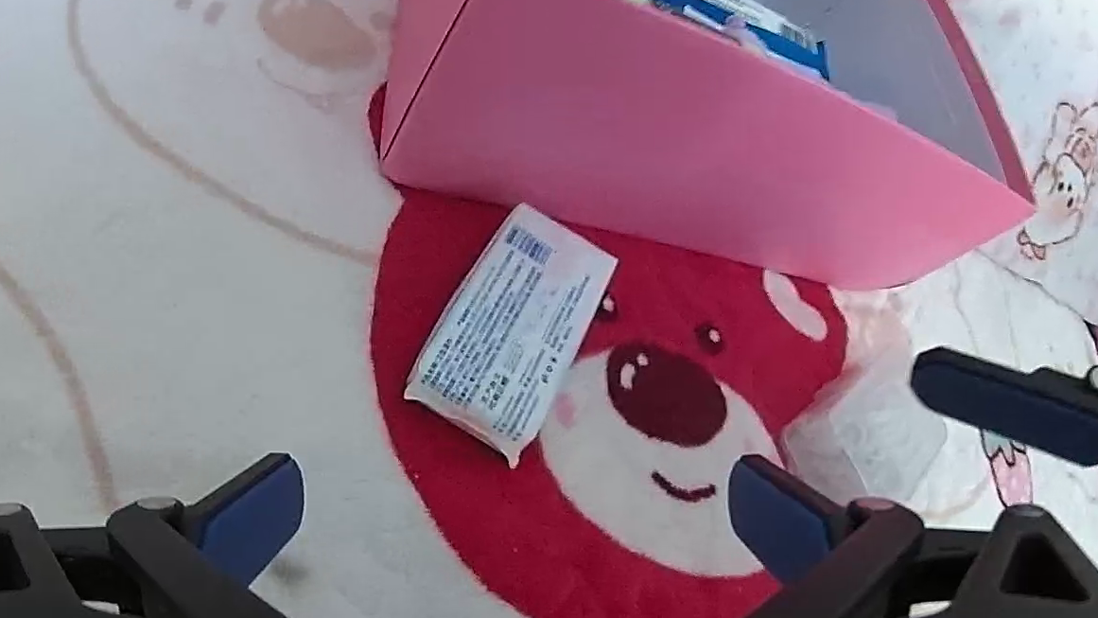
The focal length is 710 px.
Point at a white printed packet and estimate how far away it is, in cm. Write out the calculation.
Location: (514, 329)
Opposite edges: (453, 297), (571, 366)
Apparent size = √((571 − 453)² + (366 − 297)²) = 137 px
Actual size ≈ 4.2 cm
Distance = focal length × actual size ÷ apparent size = 710 × 4.2 ÷ 137 = 21.8 cm
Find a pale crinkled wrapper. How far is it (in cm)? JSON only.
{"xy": [872, 424], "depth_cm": 26.7}
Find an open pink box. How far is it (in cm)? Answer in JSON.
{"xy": [693, 139], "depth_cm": 22.2}
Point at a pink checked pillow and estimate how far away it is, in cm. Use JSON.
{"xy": [1089, 26], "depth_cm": 35.5}
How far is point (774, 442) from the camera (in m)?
0.27
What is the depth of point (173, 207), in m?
0.20
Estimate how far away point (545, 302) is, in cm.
22.5
